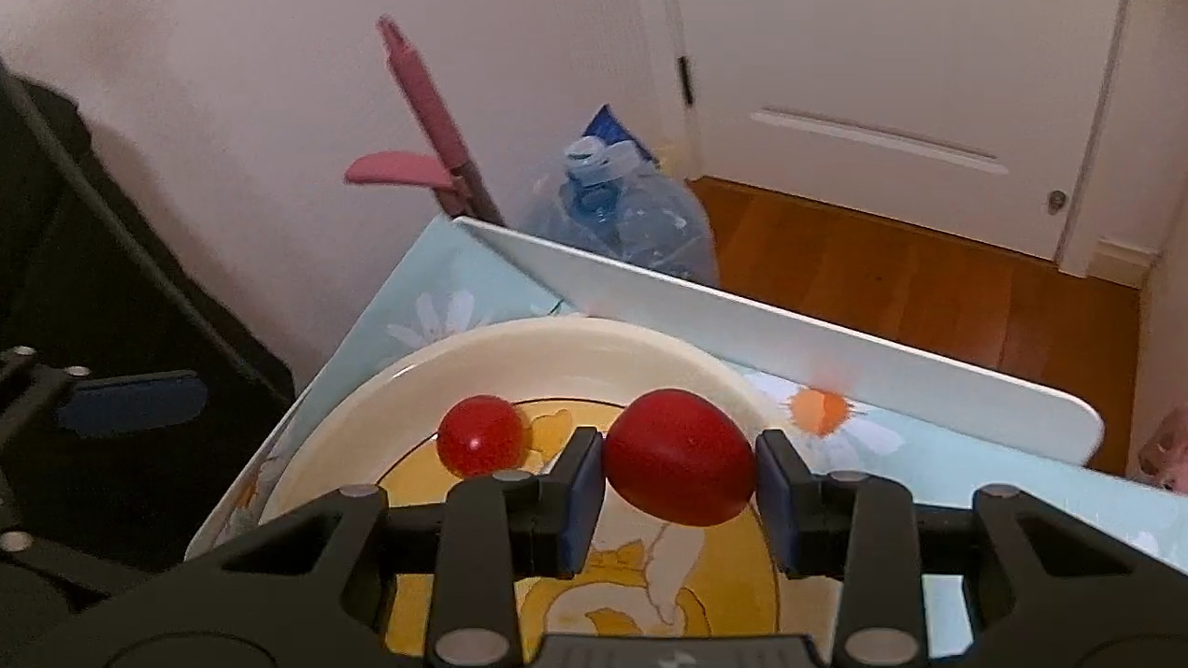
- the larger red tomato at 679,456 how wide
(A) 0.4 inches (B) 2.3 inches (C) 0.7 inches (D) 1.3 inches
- D
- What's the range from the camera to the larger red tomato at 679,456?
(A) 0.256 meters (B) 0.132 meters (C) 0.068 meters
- B
